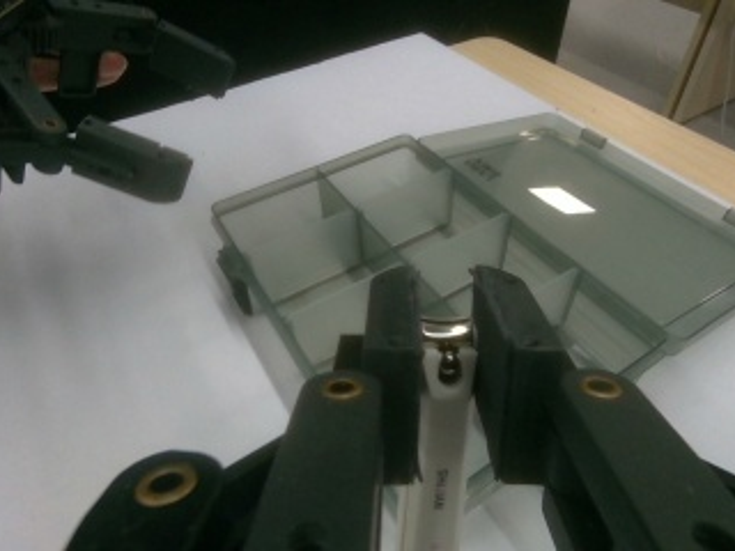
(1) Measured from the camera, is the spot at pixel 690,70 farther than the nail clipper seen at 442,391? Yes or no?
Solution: Yes.
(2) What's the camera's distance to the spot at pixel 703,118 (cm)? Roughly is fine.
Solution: 161
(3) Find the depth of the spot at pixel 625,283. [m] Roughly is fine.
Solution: 0.27
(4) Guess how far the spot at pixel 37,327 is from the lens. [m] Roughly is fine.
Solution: 0.28
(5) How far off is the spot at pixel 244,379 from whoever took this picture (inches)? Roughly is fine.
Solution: 10
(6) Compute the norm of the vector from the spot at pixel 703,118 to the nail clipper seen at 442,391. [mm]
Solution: 1973
